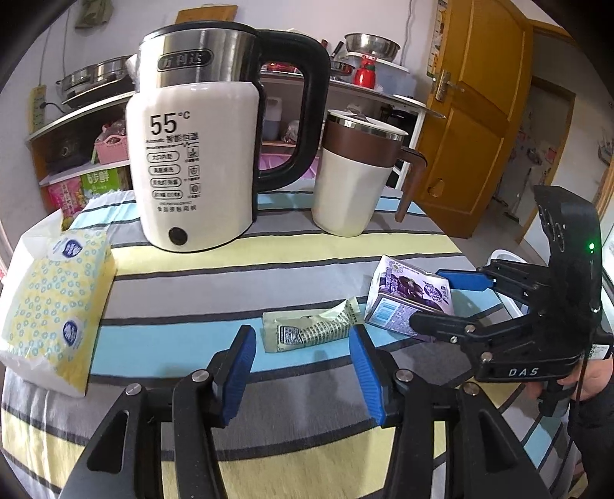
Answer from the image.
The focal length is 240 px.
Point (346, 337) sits 177 mm from the camera.
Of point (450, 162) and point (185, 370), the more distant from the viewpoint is point (450, 162).
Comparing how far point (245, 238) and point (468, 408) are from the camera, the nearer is point (468, 408).
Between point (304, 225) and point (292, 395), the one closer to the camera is point (292, 395).
